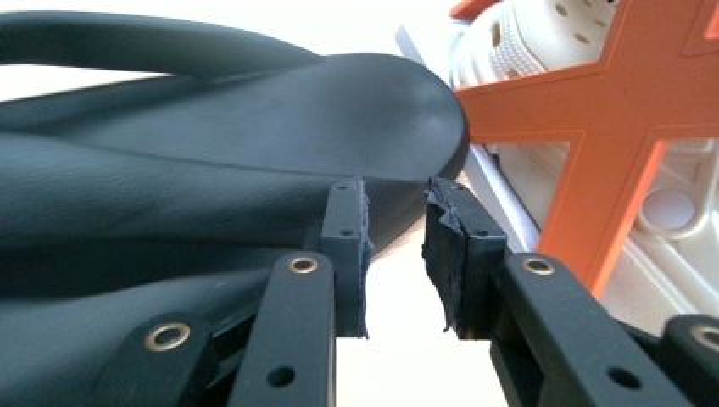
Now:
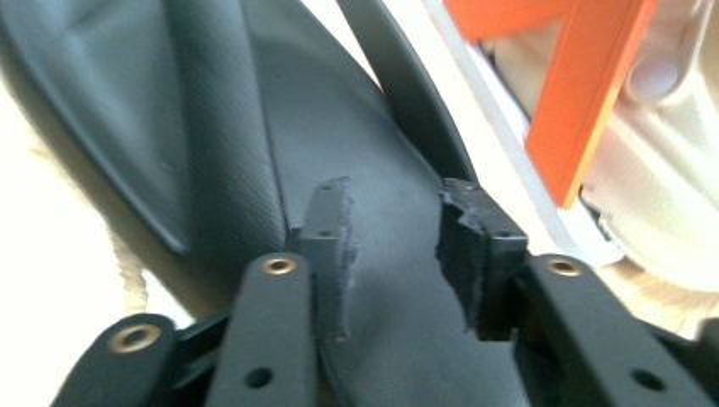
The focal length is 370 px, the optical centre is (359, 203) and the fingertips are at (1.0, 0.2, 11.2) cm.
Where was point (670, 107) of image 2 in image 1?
[687, 240]
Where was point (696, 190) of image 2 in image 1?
out of view
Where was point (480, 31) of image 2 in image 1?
[484, 132]
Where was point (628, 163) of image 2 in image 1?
[639, 284]
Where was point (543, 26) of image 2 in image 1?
[550, 142]
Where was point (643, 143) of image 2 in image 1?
[657, 269]
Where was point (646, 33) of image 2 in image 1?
[661, 163]
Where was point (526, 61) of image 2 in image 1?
[533, 170]
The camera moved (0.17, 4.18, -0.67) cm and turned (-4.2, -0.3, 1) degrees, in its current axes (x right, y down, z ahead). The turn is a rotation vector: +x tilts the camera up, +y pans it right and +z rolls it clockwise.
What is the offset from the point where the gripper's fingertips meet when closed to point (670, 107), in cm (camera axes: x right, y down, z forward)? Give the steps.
Match in image 1: (687, 240)
Lens distortion: small
Without the rotation = (687, 240) rotated by (4.2, 0.3, -1) degrees = (689, 207)
Shift in y = 207 - 107 = 100 px
Pixels from centre = 207 - 203 = 4 px
Depth = (focal length * move down - pixels from centre * move ahead) / shift = (370 * 4.18 - 4 * (-0.67)) / 100 = (1546.6 - (-2.68)) / 100 = 1549.28 / 100 = 15.5 cm
Right of the camera: about 13.2 cm
Down from the camera: about -4.1 cm
From the fingertips = (right, down, depth) - fingertips = (13.2, -4.1, 15.5) - (1.0, 0.2, 11.2) = (12.2, -4.3, 4.3) cm
Would the fingertips close on that exact spot? no
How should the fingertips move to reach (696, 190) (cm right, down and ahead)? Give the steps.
Match in image 1: out of view, so can't triangulate
Estimated depth: about 14.8 cm
Right of the camera = (x - centre x) * depth / focal length = (696 - 359) * 14.8 / 370 = 13.5 cm
Down from the camera = (y - centre y) * depth / focal length = (190 - 203) * 14.8 / 370 = -0.5 cm
From the fingertips = (right, down, depth) - fingertips = (13.5, -0.5, 14.8) - (1.0, 0.2, 11.2) = (12.5, -0.7, 3.6) cm
Would the fingertips close on that exact spot? no
